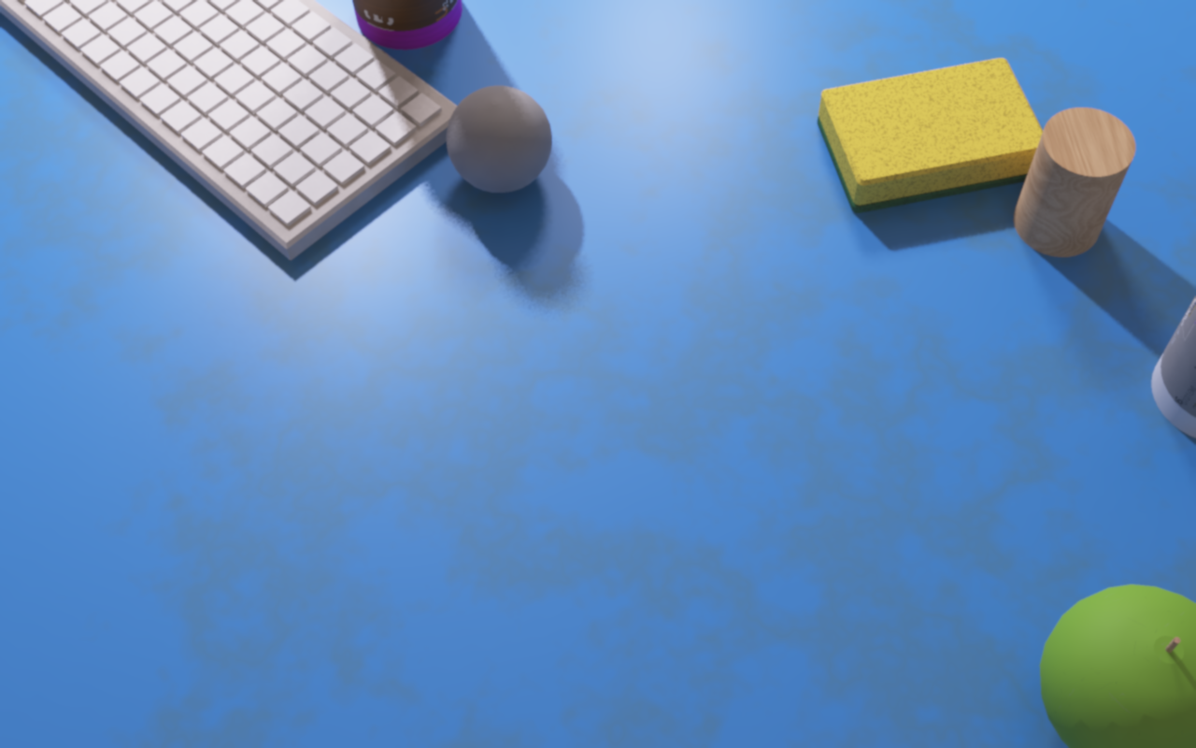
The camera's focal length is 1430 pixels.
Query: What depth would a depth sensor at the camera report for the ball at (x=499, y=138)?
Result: 73.9 centimeters.
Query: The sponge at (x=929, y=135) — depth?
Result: 76.5 centimeters.
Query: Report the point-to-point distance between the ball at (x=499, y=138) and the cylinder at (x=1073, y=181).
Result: 28.8 centimeters.
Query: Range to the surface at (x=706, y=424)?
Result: 70.4 centimeters.
